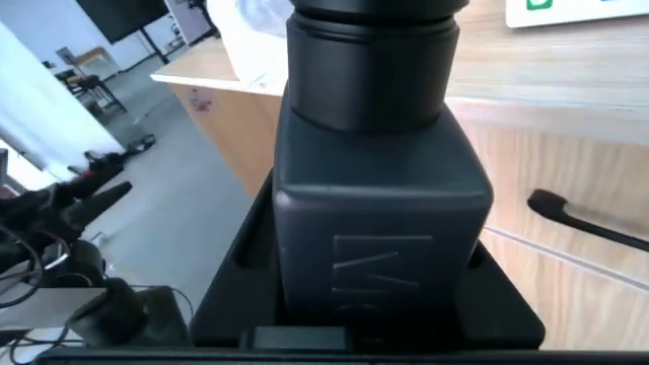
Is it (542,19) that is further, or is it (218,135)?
(218,135)

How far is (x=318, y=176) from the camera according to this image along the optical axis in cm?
5.7

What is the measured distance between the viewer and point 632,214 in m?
0.201

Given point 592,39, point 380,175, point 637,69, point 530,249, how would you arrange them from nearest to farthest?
point 380,175 → point 637,69 → point 592,39 → point 530,249

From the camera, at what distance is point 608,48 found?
214 millimetres

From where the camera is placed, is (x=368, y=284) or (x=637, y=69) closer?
(x=368, y=284)

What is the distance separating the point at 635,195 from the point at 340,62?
0.747ft

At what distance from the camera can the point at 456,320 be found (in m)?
0.070

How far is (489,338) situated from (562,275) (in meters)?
0.282

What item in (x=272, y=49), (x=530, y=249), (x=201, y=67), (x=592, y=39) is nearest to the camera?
(x=592, y=39)

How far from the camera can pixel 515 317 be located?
0.069 m

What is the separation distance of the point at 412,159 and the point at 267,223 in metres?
0.045

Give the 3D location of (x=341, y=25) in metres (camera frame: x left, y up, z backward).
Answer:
(-0.004, 0.026, -0.055)

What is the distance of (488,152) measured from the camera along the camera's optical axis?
25.1 cm

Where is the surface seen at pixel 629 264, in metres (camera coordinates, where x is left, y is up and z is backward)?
(-0.215, -0.057, -0.225)

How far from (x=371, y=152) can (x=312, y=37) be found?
23mm

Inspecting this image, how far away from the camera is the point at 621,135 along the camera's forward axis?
0.176 metres

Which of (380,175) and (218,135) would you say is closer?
(380,175)

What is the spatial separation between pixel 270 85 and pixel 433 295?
36.2 cm

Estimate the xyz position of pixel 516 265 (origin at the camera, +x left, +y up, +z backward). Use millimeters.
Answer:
(-192, -82, -319)

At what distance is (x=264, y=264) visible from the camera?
0.080 m

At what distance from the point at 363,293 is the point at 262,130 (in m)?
1.086

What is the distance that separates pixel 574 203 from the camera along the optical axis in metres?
0.225
